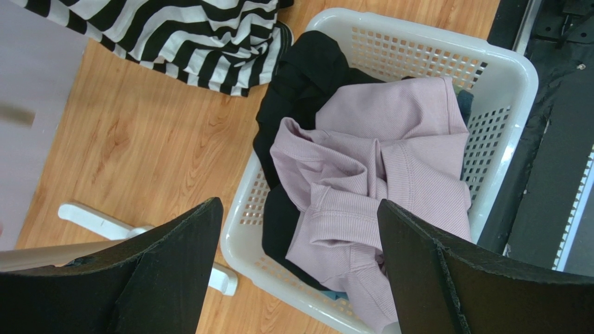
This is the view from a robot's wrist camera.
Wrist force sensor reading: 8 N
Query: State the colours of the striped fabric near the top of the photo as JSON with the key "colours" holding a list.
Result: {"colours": ["black", "white"]}
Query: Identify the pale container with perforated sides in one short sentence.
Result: It is a plastic laundry basket holding clothes.
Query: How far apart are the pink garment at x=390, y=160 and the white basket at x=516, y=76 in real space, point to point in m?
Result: About 0.176 m.
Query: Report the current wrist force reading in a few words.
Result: 8 N
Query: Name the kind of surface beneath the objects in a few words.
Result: A wood-look floor
